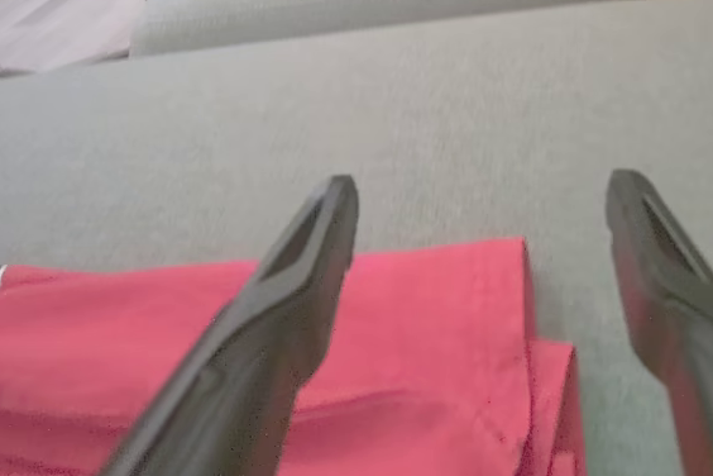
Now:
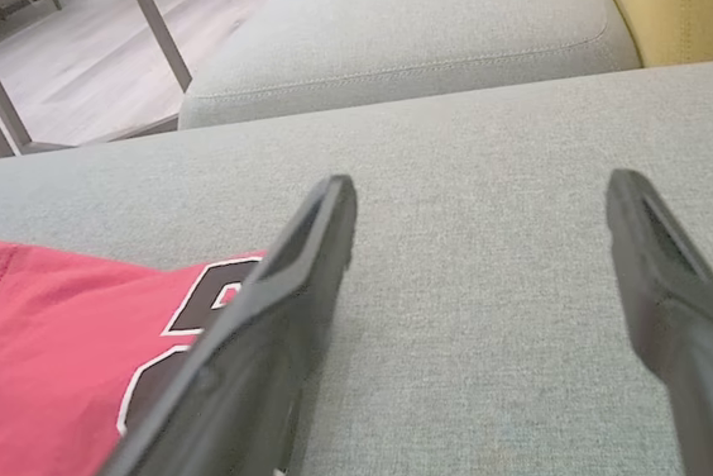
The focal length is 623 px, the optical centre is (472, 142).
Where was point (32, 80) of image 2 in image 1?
[4, 2]
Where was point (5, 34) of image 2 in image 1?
out of view
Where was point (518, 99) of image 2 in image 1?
[497, 31]
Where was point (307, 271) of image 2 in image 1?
on the gripper
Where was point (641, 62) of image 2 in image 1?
out of view
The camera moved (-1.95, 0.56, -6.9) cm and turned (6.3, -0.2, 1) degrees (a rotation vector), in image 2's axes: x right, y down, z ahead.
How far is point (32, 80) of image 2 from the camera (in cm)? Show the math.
In image 1: (4, 2)
Lens distortion: too large to triangulate
Depth by eye ≈ 206.6 cm
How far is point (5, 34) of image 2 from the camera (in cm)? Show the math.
In image 1: out of view, so can't triangulate
Depth by eye ≈ 274.2 cm
